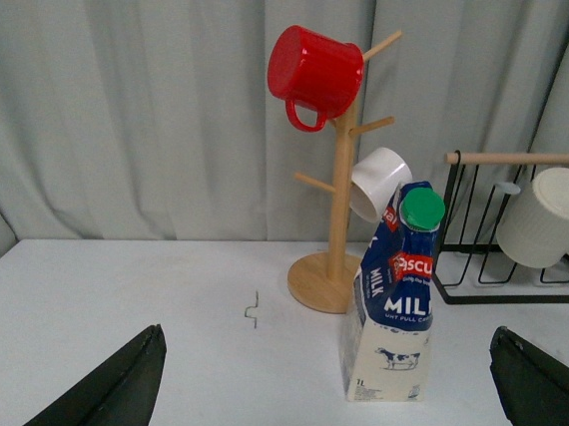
How much is the width of the cup at pixel x=314, y=72? 88 mm.
Estimate the distance between the camera and the small white mug at pixel x=545, y=221. 422 mm.
